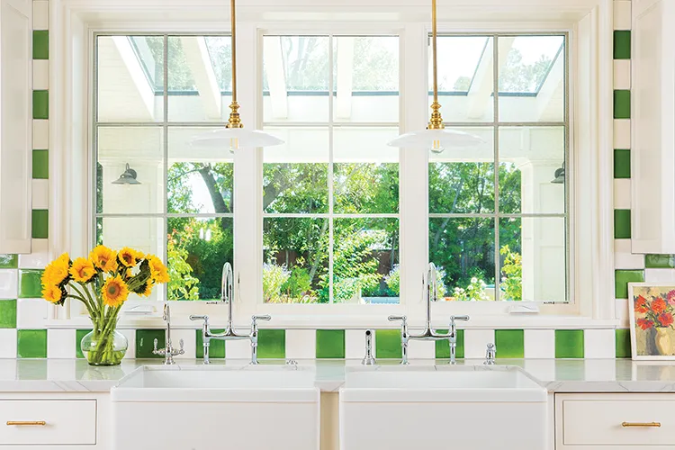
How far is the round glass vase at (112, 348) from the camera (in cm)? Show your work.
Opposite edges: (80, 348), (127, 348)
Actual span ≈ 17.3 cm
Apparent span = 127 - 80 = 47 px
Focal length ≈ 660 px
Depth = focal length × actual span / apparent span = 660 × 17.3 / 47 = 242.9 cm
